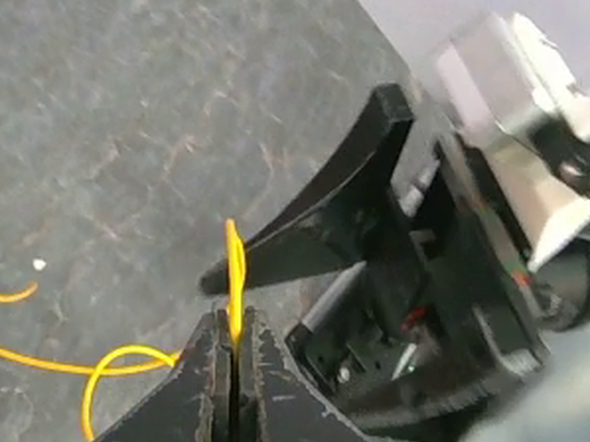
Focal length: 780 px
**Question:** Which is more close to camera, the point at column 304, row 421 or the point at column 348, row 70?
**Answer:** point at column 304, row 421

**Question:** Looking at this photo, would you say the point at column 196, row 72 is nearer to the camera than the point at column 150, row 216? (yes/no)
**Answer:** No

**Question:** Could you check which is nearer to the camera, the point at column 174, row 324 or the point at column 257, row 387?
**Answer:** point at column 257, row 387

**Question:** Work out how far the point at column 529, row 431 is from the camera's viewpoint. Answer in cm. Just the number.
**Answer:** 69.5

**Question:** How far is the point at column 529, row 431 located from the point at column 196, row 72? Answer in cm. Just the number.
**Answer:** 42.6

